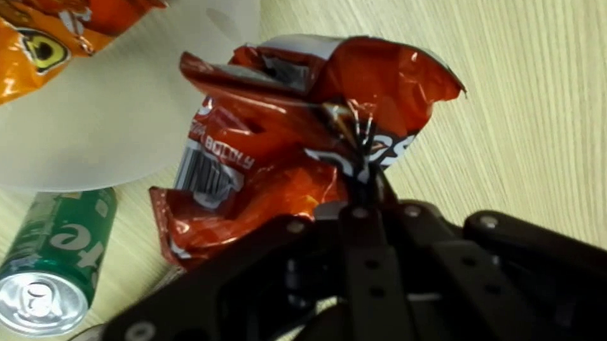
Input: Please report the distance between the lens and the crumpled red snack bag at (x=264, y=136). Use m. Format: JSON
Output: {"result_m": 0.158}
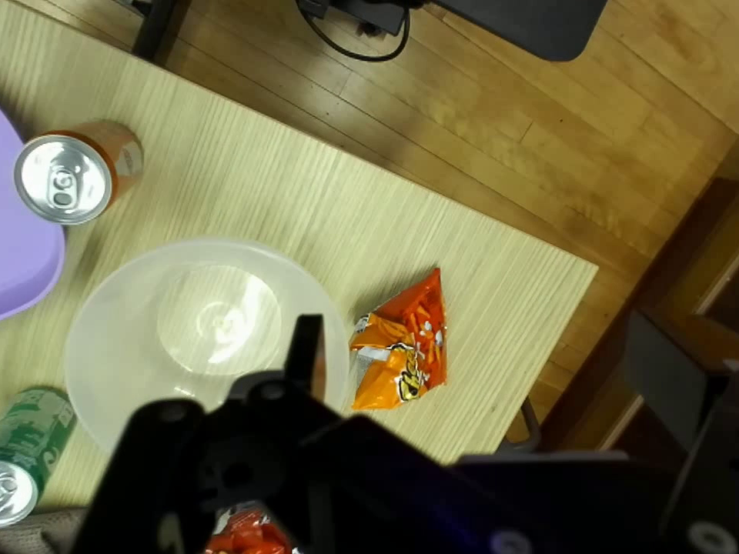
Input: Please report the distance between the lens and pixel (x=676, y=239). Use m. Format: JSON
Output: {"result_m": 1.395}
